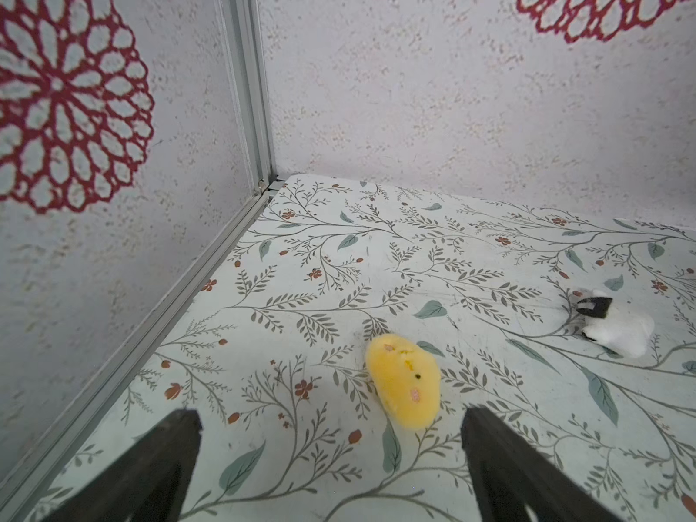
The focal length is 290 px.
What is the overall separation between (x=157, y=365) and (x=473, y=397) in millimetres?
240

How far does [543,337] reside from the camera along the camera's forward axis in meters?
0.25

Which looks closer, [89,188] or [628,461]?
[628,461]

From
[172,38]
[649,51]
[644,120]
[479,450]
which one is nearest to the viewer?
[479,450]

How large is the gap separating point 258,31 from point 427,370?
43.3cm

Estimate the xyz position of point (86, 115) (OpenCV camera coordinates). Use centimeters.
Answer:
(-20.7, -10.8, 22.4)

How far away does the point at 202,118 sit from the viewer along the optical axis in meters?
0.35

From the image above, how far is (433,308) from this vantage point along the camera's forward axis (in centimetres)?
27.1

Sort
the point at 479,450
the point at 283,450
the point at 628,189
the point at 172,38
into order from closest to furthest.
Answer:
the point at 479,450 → the point at 283,450 → the point at 172,38 → the point at 628,189

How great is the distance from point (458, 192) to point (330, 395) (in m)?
0.35

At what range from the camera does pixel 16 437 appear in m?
0.21

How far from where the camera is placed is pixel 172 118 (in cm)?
30.5

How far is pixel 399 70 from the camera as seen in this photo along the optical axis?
0.38 metres

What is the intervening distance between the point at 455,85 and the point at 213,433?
1.397 feet

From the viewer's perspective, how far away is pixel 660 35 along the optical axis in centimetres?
31.0

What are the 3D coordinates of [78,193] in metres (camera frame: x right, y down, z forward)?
(-0.217, -0.051, 0.228)

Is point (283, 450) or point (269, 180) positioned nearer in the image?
point (283, 450)

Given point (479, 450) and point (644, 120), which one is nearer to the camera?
point (479, 450)

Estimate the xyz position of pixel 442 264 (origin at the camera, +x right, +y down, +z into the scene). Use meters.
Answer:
(0.098, 0.004, 0.311)

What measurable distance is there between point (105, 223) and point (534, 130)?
1.601 ft

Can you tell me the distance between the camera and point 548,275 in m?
0.30

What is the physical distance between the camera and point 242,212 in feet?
1.38

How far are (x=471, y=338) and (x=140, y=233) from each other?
0.33 metres
